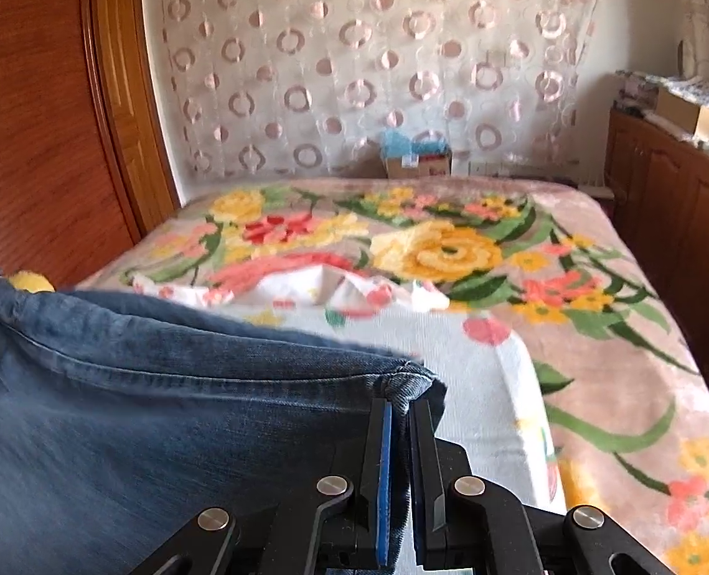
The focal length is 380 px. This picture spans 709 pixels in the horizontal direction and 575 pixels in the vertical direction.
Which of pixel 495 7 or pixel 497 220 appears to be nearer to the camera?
pixel 497 220

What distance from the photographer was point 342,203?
1131mm

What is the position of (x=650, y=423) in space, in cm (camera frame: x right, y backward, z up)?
(39.1, -38.5, -17.7)

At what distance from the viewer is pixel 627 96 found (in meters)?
1.36

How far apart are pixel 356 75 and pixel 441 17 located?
0.51m

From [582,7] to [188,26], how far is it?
1.98 metres

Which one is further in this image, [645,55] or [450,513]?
[645,55]

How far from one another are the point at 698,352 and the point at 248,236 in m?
1.46

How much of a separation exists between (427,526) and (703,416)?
1.907ft

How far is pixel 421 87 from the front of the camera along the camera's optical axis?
1690 mm

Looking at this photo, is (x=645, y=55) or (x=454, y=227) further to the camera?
(x=645, y=55)

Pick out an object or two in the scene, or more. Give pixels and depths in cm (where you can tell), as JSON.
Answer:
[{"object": "floral blanket", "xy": [589, 338], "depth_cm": 54.5}, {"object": "pants", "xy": [153, 425]}]

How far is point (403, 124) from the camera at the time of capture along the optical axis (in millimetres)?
1804

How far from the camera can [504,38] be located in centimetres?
143.3

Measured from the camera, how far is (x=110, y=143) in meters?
1.09

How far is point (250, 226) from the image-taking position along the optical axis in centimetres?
107.5

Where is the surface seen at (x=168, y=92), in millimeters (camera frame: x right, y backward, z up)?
(-1096, -1862, 1132)

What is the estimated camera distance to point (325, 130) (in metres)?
1.88
